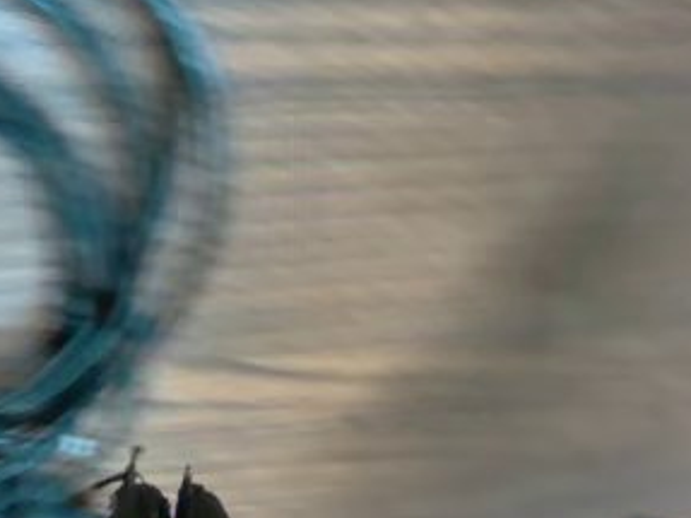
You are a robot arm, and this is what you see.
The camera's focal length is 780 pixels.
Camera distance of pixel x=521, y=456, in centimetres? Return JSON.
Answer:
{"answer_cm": 32.5}
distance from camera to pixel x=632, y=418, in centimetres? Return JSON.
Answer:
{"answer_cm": 35.8}
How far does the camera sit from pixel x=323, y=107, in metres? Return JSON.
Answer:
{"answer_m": 0.204}
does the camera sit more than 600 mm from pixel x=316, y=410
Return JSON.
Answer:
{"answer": false}
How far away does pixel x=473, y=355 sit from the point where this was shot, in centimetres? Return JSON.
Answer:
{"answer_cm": 28.1}
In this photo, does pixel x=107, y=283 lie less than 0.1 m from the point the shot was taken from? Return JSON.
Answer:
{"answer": false}
